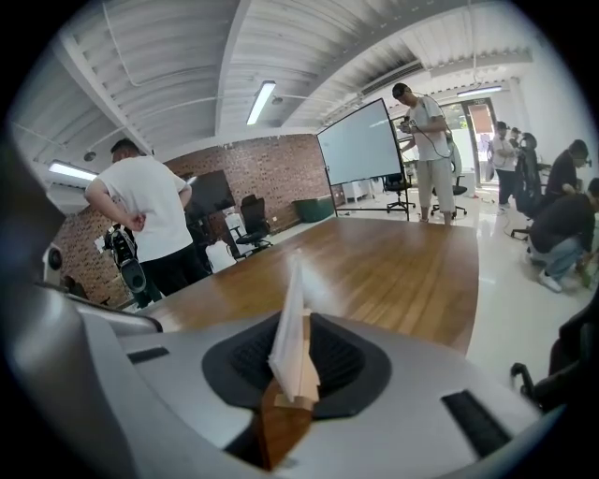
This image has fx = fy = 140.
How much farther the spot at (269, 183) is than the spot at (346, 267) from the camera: 10.1 ft.
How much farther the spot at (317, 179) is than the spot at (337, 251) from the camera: 12.1 ft.
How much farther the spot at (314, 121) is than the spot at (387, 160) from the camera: 7.8 ft.
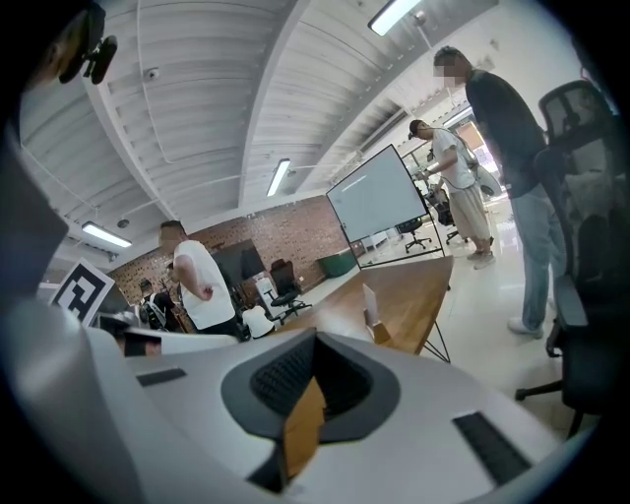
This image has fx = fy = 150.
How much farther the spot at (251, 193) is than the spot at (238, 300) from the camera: 3.0 ft.
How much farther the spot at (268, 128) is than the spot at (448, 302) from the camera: 2.4 ft.
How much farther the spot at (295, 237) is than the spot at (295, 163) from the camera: 2.7 ft.
